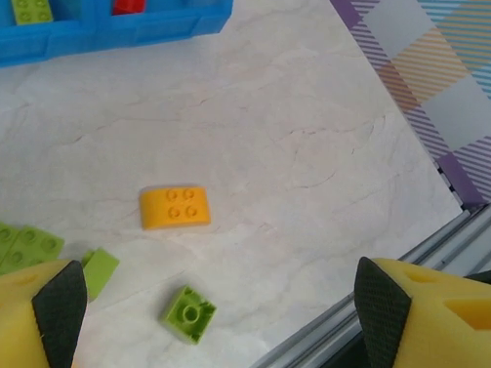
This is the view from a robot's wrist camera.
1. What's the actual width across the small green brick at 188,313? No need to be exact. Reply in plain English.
Maybe 35 mm.
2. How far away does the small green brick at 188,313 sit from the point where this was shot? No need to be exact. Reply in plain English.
Roughly 301 mm from the viewpoint.
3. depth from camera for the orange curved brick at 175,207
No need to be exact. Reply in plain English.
Looks like 330 mm.
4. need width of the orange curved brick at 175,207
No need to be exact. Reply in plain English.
About 35 mm, judging by the image.
